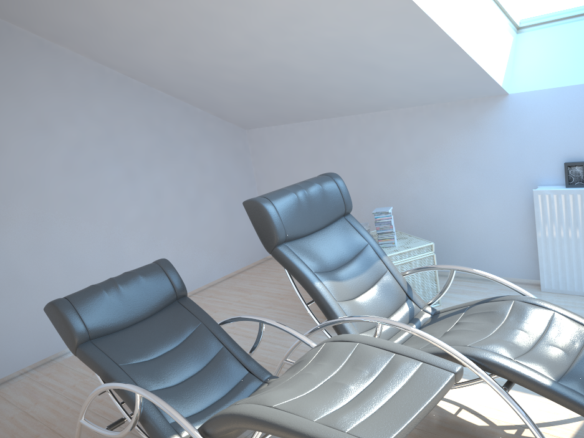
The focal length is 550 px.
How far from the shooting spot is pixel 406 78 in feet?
13.6

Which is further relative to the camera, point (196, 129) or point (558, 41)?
point (196, 129)

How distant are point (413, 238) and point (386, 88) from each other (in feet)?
3.98

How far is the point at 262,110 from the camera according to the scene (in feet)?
17.6

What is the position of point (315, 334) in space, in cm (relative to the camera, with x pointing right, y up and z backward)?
(17, -87, -418)

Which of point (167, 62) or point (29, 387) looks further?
point (167, 62)

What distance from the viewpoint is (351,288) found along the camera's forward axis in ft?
10.3

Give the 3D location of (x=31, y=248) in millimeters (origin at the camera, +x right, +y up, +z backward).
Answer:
(-2096, -241, -4412)

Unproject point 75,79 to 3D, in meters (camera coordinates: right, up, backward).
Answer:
(-1.84, 1.19, -4.66)

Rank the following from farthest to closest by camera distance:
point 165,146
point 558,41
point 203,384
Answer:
1. point 165,146
2. point 558,41
3. point 203,384

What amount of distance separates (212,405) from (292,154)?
343 cm

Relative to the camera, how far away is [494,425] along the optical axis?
278cm

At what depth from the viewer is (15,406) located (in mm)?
3851

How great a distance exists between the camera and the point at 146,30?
401cm

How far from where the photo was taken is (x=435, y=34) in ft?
11.3

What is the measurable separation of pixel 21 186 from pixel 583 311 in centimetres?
427

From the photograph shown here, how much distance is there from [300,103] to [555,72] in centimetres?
209

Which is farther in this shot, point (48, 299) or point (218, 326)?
point (48, 299)

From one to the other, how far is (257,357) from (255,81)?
2.27 m

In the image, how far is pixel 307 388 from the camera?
2.09 meters

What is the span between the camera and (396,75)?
4.11 metres

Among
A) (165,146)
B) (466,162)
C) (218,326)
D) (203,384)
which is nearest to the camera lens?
(203,384)

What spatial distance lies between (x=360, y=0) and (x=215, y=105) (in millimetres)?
2518
